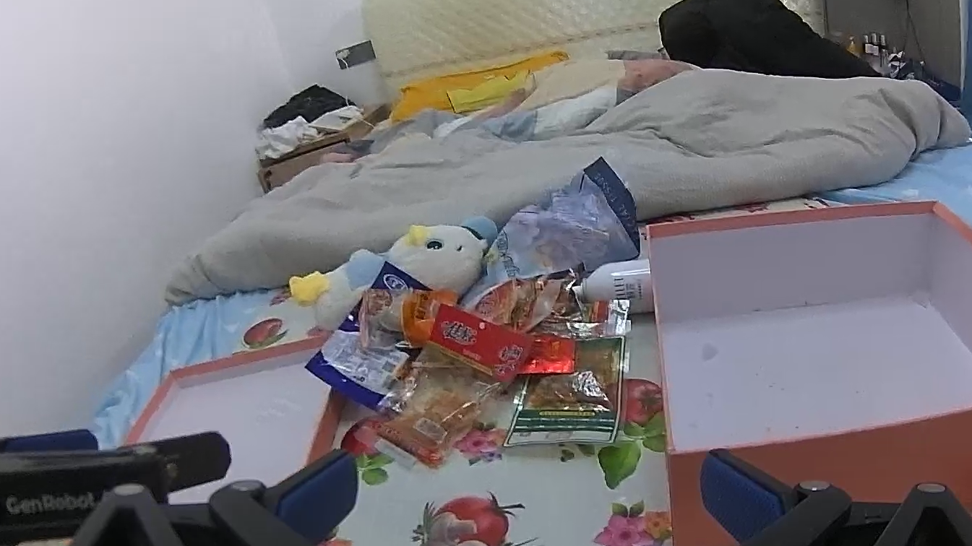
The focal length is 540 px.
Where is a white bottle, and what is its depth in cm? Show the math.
Location: (627, 278)
Edge pixels: (581, 288), (650, 285)
Size in pixels = √((650 - 581)² + (288 - 285)²) = 69 px
True size ≈ 7.7 cm
Depth = focal length × true size / size in pixels = 540 × 7.7 / 69 = 60.3 cm
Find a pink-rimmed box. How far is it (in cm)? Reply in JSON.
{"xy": [872, 350], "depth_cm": 46.2}
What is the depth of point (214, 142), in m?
1.589
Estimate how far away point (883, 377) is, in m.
0.431
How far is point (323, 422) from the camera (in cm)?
51.1
